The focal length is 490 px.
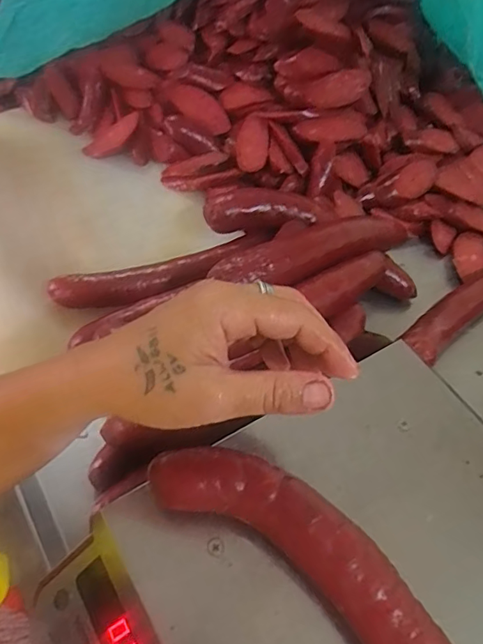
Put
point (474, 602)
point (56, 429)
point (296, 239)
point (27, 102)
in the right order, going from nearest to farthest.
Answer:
point (56, 429)
point (474, 602)
point (296, 239)
point (27, 102)

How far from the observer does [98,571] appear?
0.32 m

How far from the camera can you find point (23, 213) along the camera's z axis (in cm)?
58.0

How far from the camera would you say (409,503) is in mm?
316

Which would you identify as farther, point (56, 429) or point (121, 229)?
point (121, 229)

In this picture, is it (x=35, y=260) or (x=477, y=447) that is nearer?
(x=477, y=447)

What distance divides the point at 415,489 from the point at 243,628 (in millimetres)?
137

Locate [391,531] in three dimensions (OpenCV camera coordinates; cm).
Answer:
(9.3, 13.0, 30.7)

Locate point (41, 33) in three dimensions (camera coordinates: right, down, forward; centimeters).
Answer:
(-27.3, -39.5, 67.7)

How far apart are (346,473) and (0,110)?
2.234ft

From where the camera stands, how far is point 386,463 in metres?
0.33

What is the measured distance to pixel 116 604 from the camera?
0.31m

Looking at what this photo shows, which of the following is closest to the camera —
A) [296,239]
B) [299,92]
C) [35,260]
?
[296,239]

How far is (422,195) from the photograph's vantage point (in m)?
0.63

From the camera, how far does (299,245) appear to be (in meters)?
0.43

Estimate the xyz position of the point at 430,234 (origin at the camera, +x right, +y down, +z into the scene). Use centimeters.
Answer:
(23.7, -11.0, 62.2)

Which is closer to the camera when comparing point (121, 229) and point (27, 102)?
point (121, 229)

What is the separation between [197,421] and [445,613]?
192 mm

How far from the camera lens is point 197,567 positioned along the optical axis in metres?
0.28

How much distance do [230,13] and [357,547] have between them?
0.63 meters

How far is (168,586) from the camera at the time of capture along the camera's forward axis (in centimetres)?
27.9

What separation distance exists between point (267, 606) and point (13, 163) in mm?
591

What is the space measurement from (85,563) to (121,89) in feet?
1.90
